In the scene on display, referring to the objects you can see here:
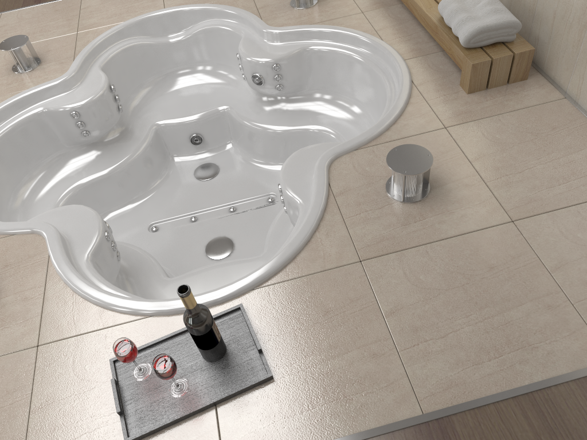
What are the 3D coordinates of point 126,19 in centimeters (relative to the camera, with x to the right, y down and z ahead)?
(-95, -114, 288)

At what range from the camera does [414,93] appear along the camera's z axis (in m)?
2.10

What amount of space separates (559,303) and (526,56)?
3.49 feet

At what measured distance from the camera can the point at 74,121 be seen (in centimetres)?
250

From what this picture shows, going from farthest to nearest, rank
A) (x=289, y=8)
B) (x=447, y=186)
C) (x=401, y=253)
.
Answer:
(x=289, y=8), (x=447, y=186), (x=401, y=253)

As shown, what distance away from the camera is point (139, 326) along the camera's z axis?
59.4 inches

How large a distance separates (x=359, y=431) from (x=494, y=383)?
0.36 m

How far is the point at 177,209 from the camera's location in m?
2.72

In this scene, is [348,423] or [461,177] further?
[461,177]

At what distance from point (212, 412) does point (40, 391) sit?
19.9 inches

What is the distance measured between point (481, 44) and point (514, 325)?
117 centimetres

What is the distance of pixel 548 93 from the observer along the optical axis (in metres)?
2.00

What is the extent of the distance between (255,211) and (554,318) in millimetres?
1592

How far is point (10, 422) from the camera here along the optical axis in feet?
4.45

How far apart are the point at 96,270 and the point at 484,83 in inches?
64.5

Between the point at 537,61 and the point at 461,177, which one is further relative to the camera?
the point at 537,61

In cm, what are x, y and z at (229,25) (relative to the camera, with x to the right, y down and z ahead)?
(-35, -107, 278)

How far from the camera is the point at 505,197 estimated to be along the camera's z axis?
1669mm

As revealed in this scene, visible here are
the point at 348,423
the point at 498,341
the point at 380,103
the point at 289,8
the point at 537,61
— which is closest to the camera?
the point at 348,423

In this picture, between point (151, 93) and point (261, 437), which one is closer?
point (261, 437)

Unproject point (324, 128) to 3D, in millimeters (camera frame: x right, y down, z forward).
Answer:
(163, -477, 2650)

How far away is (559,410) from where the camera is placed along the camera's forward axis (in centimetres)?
121

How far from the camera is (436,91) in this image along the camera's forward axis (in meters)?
2.09
